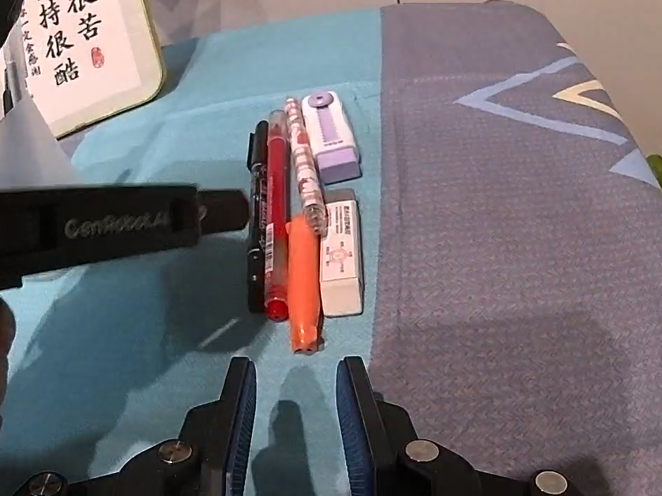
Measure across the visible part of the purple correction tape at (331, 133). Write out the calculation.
Physical size ≈ 2.3 cm
Edge pixels: (310, 141), (352, 130)
Size in the image = sqrt((352 - 310)^2 + (141 - 130)^2) = 43 px
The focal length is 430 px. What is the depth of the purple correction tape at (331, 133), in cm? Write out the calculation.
Distance = focal length * physical size / size in the image = 430 * 2.3 / 43 = 23.0 cm
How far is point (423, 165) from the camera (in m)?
0.211
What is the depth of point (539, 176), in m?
0.186
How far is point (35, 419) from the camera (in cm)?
16.5
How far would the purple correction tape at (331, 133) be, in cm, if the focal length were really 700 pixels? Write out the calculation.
Distance = focal length * physical size / size in the image = 700 * 2.3 / 43 = 37.4 cm
